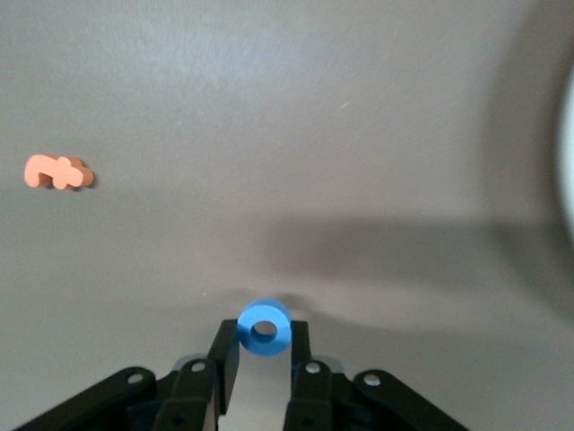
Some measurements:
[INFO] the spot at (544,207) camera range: 15.6 centimeters.
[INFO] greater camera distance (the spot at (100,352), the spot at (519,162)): The spot at (100,352).
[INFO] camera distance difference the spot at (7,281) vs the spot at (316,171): 2.9 centimeters.
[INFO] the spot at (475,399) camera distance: 17.9 centimeters.
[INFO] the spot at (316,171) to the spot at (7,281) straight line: 18.4 centimeters.
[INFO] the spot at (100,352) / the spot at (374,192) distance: 17.6 centimeters.
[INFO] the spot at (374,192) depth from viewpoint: 16.5 centimeters.
